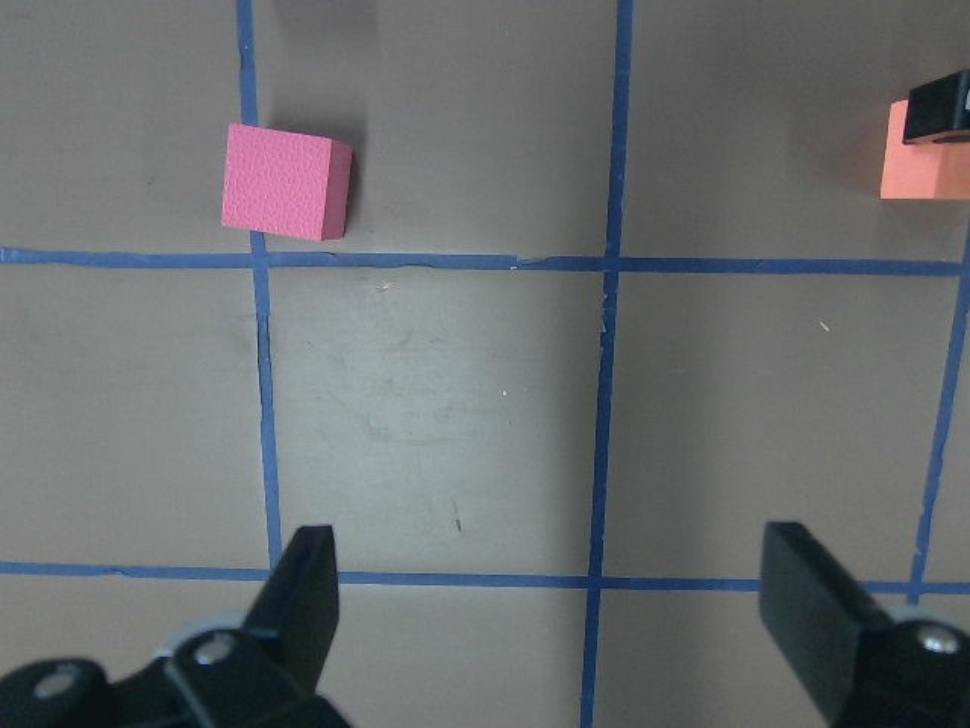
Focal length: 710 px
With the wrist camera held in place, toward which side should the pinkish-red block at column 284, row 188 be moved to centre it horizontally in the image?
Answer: right
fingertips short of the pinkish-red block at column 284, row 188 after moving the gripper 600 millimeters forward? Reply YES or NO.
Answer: NO
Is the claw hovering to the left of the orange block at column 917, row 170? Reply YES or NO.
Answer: YES
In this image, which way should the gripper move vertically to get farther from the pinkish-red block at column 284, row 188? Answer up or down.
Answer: down
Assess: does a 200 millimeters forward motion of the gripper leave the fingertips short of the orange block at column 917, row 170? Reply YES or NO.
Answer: YES
